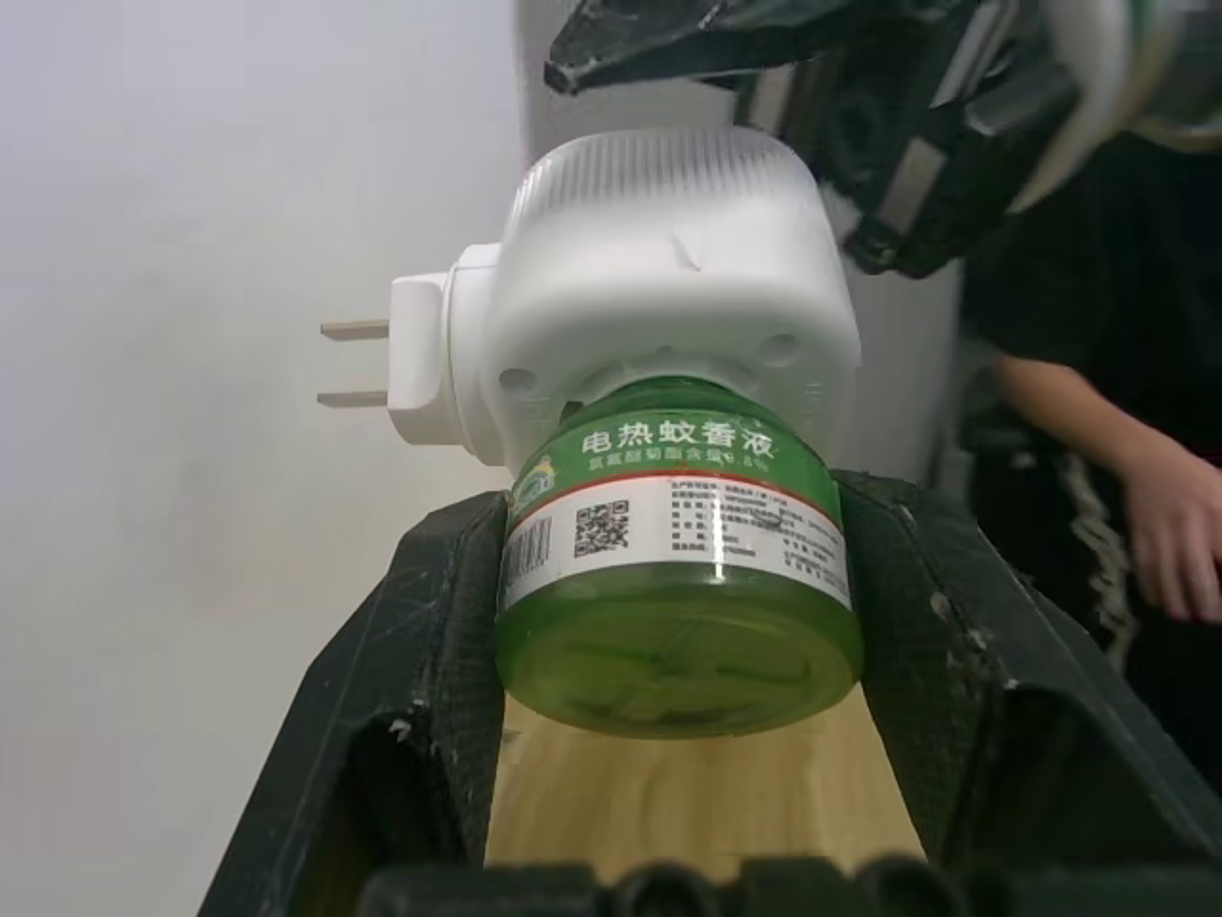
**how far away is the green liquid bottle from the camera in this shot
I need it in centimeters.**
7.1 cm

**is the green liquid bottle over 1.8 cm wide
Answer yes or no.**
yes

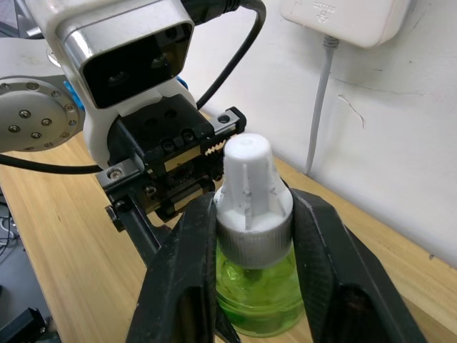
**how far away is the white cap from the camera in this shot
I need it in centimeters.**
8.2 cm

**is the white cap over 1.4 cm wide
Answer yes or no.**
yes

